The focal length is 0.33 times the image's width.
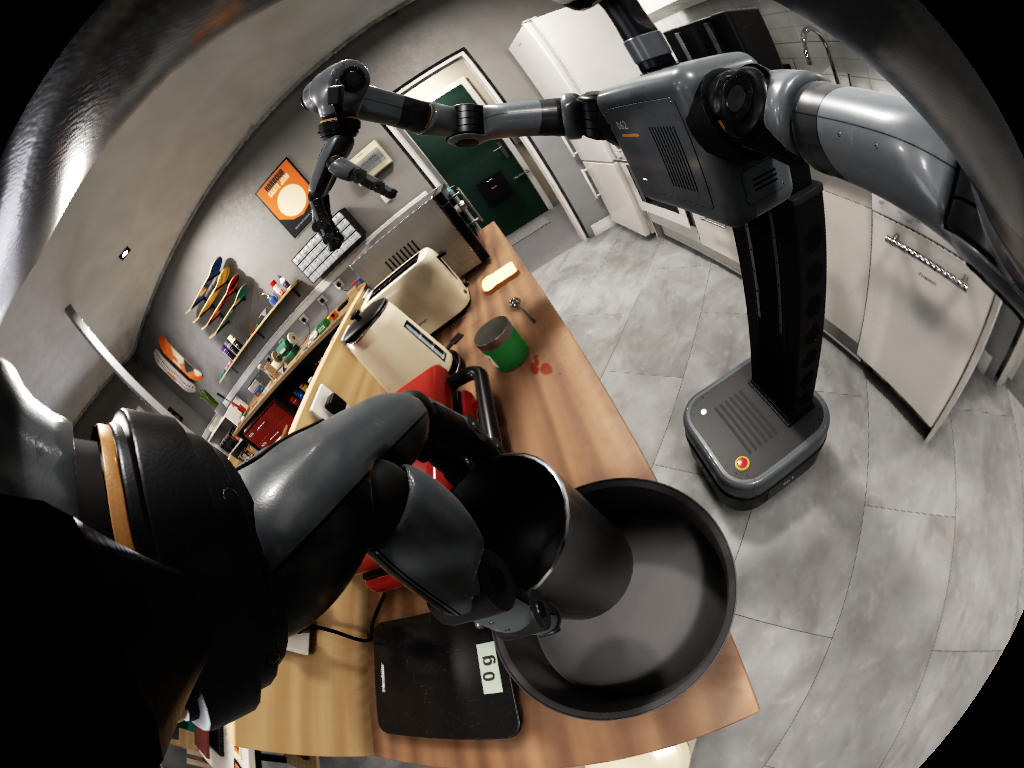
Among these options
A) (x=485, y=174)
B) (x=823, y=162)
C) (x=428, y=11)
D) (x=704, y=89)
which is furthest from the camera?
(x=485, y=174)

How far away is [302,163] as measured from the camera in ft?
6.432

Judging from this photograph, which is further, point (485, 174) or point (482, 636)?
point (485, 174)

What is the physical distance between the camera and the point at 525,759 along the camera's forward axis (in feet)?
0.600

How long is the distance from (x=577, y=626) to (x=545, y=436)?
0.841ft

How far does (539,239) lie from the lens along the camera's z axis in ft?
11.481

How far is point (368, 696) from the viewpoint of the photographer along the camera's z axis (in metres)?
0.302

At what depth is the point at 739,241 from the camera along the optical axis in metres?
0.609

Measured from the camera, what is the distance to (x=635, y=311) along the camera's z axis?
1895 mm

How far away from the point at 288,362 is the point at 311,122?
2.096 metres

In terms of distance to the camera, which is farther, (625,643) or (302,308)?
(302,308)

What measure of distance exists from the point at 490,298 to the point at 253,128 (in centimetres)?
288.1

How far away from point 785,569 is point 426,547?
4.022ft

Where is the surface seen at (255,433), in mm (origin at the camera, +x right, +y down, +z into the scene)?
(-2667, 515, 2776)

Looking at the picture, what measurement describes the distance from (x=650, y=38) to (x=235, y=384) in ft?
14.490

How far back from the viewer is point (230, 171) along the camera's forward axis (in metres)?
1.770

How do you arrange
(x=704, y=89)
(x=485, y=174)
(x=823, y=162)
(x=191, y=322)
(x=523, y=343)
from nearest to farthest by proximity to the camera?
(x=823, y=162), (x=704, y=89), (x=523, y=343), (x=191, y=322), (x=485, y=174)

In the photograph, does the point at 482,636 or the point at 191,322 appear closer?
the point at 482,636

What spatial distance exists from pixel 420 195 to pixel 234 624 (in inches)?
113.88

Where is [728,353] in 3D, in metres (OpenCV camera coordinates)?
(1.011, -0.142, 1.348)

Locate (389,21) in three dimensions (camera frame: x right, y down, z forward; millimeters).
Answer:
(-939, -2777, 1368)

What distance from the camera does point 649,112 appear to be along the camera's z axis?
34.0cm

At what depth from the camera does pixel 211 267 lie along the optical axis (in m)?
2.038
